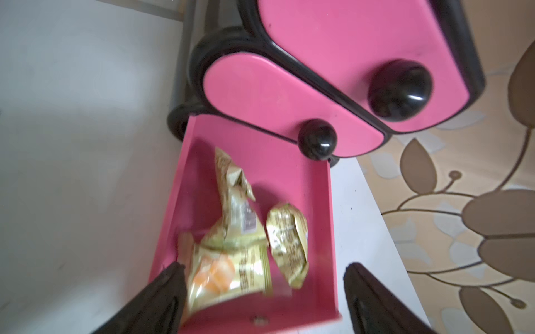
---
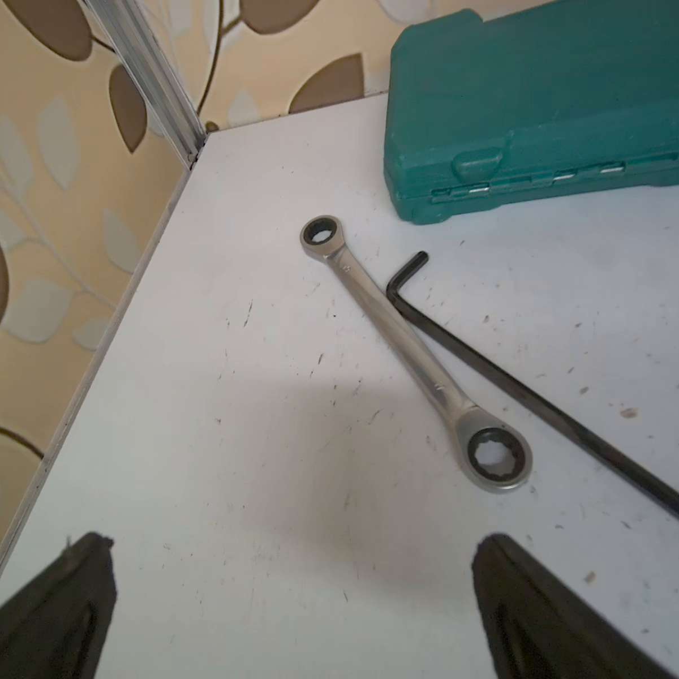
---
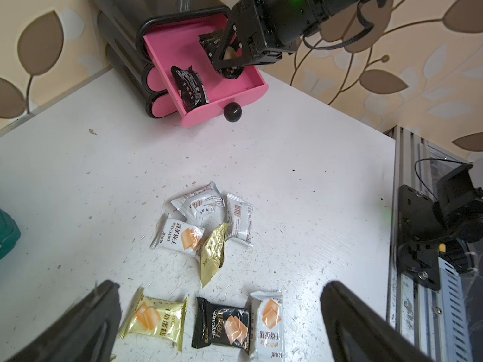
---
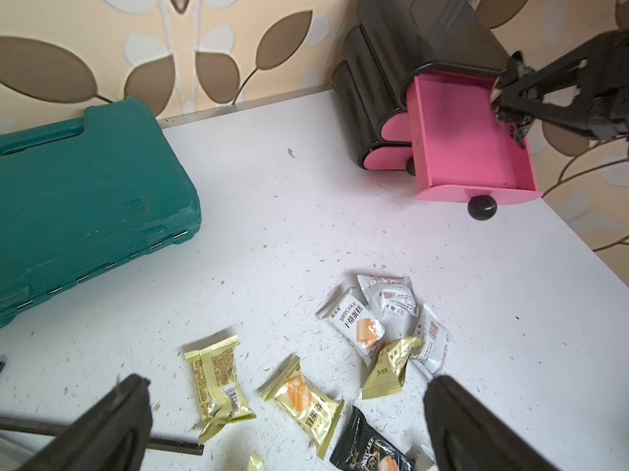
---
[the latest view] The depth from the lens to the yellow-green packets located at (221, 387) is 27.1 centimeters.
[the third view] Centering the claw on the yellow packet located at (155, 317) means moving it 8.5 centimeters to the left and 18.7 centimeters down.
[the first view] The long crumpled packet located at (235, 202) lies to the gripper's left.
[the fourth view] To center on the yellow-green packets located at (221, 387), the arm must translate left.
